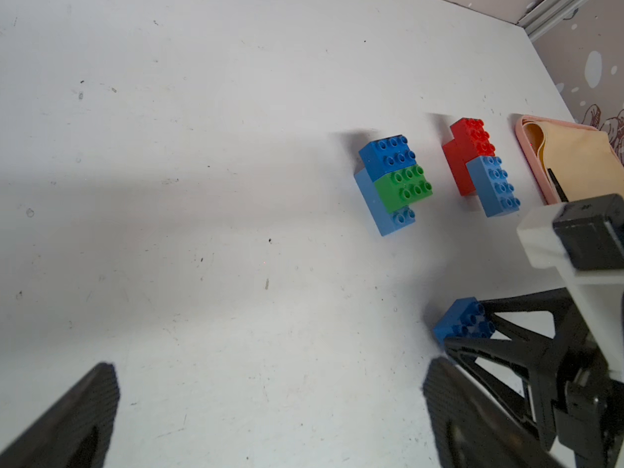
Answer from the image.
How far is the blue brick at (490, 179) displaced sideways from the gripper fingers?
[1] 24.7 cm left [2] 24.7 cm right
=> 2
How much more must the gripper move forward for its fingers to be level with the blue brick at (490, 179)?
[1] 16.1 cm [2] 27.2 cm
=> 2
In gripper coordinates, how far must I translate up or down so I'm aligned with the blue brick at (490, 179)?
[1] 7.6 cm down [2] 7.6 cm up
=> 1
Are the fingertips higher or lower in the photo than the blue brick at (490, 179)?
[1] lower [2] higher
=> 1
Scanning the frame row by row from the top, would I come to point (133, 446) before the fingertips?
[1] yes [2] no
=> 2
